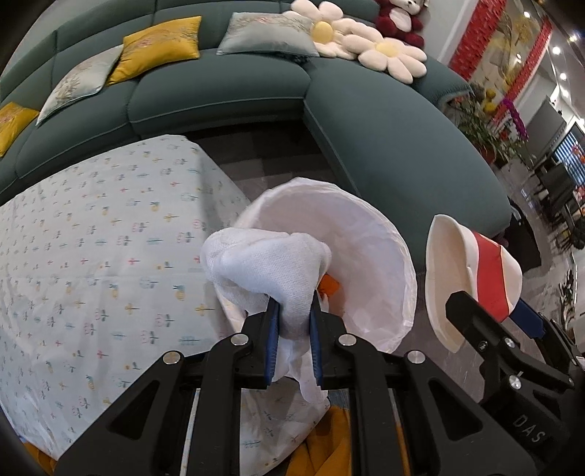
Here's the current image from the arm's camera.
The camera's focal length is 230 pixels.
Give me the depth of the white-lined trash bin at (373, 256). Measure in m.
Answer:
approx. 0.344 m
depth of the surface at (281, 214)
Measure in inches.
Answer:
approx. 12.6 in
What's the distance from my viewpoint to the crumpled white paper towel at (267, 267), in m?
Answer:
approx. 0.100 m
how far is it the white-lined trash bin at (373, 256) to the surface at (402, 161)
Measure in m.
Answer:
approx. 0.323 m
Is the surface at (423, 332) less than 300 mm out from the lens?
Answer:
no
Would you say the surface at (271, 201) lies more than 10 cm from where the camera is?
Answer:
yes
